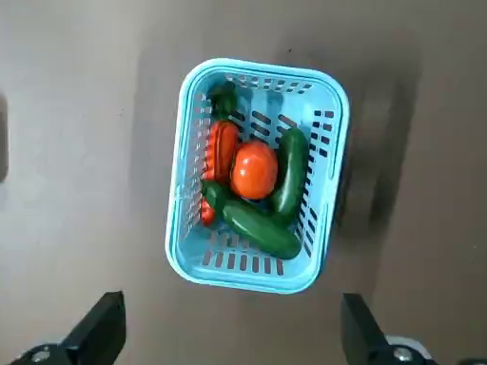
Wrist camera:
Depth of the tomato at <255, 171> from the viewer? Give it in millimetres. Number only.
514

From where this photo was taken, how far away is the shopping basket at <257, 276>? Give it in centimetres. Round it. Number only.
47

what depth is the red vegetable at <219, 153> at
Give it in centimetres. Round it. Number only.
54

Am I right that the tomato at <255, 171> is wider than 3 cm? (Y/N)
Y.

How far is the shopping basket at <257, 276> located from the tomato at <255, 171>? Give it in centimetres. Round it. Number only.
14

